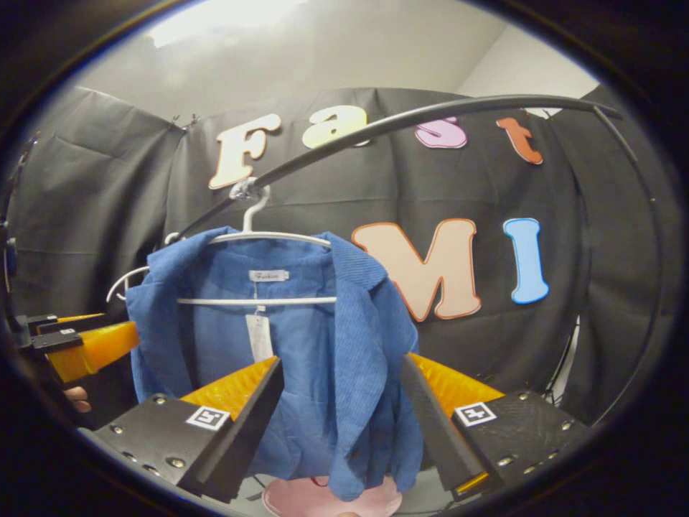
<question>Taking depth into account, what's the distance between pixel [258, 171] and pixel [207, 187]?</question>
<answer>19.3 cm</answer>
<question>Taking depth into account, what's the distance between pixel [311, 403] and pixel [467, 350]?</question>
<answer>46.1 cm</answer>
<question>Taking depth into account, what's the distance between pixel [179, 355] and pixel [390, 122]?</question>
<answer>36.8 cm</answer>
